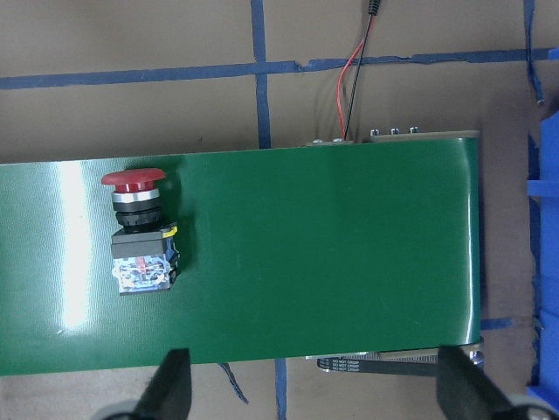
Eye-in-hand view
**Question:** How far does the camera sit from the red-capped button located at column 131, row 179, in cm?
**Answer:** 26.6 centimeters

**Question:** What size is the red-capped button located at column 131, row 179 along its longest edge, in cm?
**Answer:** 4.0 centimeters

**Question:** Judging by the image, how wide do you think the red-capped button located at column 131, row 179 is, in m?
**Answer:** 0.015 meters

